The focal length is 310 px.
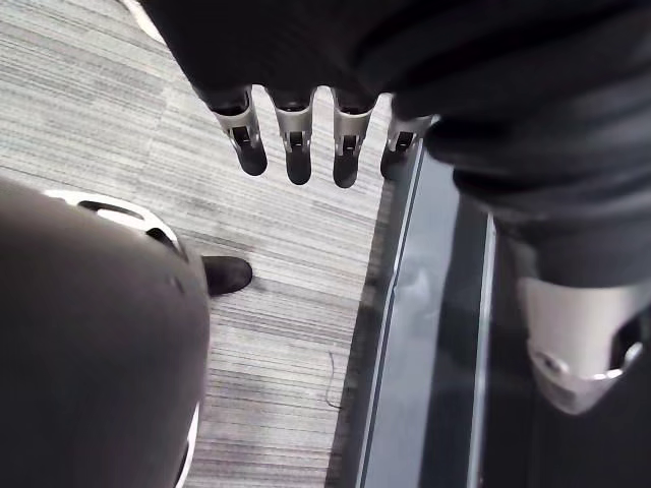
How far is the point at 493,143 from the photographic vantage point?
0.062 m

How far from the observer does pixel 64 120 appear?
1.663 feet

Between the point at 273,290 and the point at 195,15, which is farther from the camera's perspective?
the point at 273,290

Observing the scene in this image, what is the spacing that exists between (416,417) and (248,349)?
304mm

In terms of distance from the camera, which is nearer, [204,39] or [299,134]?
[204,39]

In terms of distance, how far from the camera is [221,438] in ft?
1.741

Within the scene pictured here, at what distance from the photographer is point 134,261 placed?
5.95 inches

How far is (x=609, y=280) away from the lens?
0.069 m

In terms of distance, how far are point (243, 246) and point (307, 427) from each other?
1.158 feet

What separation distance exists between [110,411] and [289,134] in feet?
0.435

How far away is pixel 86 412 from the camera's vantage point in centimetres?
10.1

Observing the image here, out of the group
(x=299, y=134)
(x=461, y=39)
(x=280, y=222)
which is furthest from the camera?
(x=280, y=222)

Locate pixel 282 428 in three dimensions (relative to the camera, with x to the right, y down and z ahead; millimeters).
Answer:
(-94, 314, 556)

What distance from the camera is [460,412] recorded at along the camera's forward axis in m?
0.515

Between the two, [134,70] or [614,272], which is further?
[134,70]

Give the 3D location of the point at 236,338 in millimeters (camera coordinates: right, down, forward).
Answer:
(-174, 151, 550)

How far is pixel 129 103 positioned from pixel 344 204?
16.65 inches

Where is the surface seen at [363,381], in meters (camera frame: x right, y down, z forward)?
(0.049, 0.219, 0.526)

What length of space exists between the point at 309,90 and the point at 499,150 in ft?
0.260

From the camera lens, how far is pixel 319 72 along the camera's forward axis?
76 mm

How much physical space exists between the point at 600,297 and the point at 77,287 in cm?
15.7

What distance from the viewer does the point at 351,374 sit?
604 millimetres

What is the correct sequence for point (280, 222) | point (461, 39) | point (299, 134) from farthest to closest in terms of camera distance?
point (280, 222), point (299, 134), point (461, 39)
